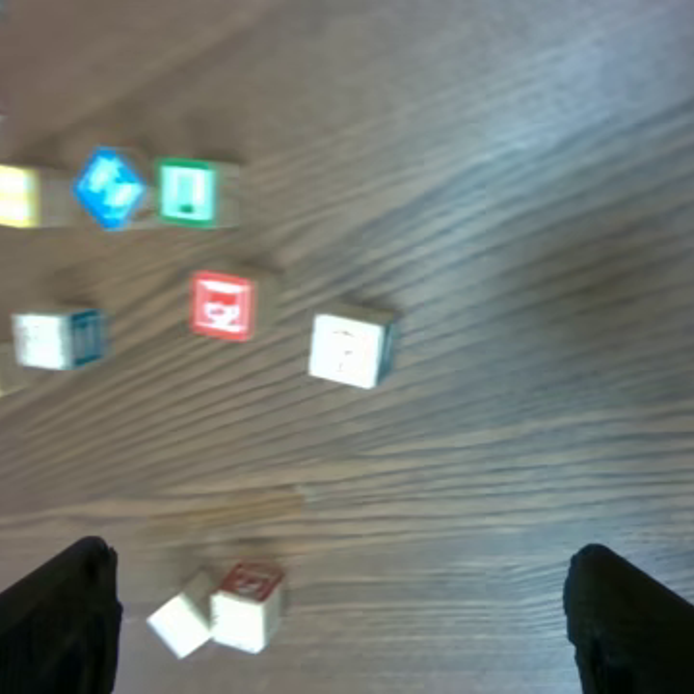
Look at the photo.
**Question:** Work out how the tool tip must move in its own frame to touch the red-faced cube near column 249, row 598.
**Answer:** Left by 5.9 cm; down by 19.4 cm; forward by 17.8 cm.

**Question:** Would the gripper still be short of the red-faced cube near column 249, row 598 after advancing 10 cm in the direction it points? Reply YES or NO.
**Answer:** YES.

